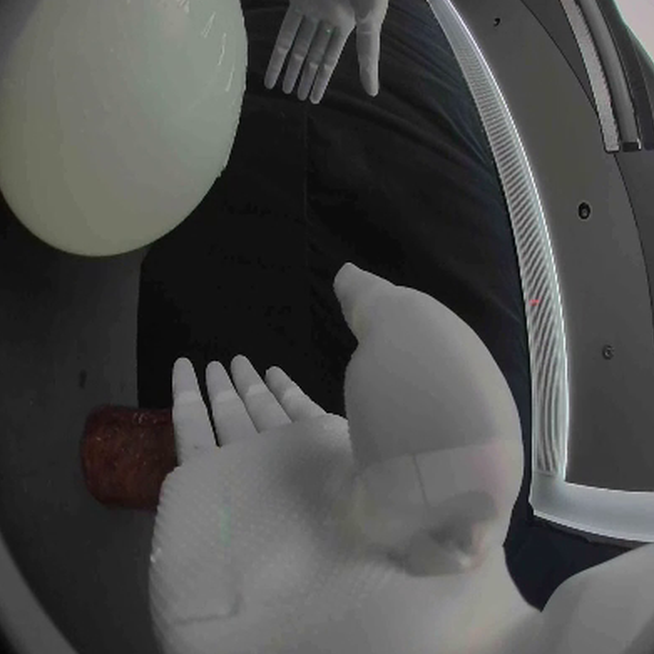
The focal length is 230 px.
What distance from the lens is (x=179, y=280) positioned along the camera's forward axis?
1.698 ft

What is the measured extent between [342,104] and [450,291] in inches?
30.66

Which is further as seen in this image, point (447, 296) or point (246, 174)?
point (447, 296)

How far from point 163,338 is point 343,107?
2.987ft

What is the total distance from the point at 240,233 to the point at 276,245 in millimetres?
107

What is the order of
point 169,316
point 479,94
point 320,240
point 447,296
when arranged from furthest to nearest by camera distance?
point 479,94, point 447,296, point 320,240, point 169,316

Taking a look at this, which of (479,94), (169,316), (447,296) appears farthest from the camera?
(479,94)

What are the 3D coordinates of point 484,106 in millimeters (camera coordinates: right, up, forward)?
(1120, 1269, 1056)

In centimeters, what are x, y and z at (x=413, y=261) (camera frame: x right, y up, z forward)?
(32.6, 19.5, 79.3)

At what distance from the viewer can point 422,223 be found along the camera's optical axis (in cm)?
82.8

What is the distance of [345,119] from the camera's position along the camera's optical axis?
0.739 m

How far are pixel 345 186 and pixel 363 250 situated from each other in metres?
0.193

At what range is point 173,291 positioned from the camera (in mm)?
509

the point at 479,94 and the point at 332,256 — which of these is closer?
the point at 332,256

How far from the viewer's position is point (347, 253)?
694 mm

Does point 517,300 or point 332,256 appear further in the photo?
point 517,300

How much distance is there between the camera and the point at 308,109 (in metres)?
0.686

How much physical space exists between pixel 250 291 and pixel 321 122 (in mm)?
571

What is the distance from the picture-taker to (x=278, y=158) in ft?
2.082

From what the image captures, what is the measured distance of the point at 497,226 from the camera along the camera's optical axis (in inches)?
40.43

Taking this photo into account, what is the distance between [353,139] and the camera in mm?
742

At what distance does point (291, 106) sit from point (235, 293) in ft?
1.932

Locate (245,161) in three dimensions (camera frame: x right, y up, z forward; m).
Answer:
(-0.260, 0.401, 0.597)
